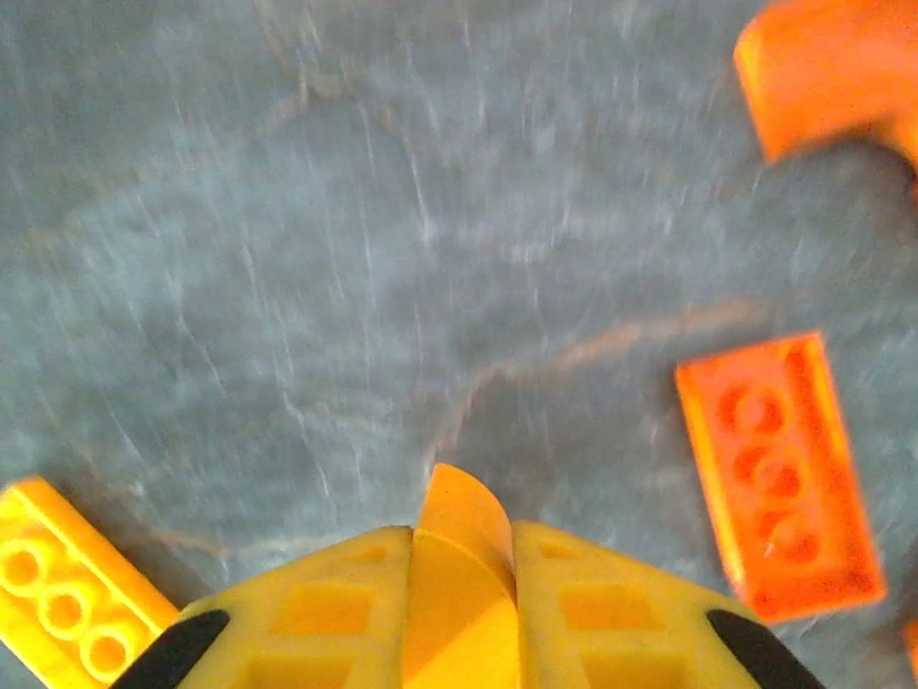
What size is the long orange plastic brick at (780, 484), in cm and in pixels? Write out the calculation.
Physical size ≈ 6.5 cm
Endpoints: (745, 348), (814, 614)
Size in pixels = √((814 − 745)² + (614 − 348)²) = 275 px
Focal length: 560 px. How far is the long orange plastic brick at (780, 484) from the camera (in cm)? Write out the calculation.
Distance = focal length × physical size / size in pixels = 560 × 6.5 / 275 = 13.2 cm
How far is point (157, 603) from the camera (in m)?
0.147
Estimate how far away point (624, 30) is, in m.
0.149
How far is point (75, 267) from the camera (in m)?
0.158
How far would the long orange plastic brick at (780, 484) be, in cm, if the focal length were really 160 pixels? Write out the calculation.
Distance = focal length × physical size / size in pixels = 160 × 6.5 / 275 = 3.8 cm
